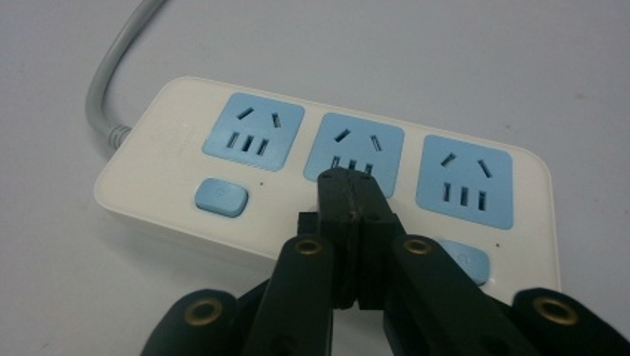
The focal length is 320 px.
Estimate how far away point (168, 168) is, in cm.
12.3
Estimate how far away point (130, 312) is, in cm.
12.4
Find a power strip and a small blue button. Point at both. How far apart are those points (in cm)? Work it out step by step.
Power strip: at (207, 180), depth ≈ 11.9 cm
Small blue button: at (222, 196), depth ≈ 11.5 cm
Offset in the image plane ≈ 0.9 cm
Depth offset = 11.9 - 11.5 = 0.4 cm
Straight-line distance = √(offset in the image plane² + depth offset²) = √(0.9² + 0.4²) = 1.0 cm
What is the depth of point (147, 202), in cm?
11.6
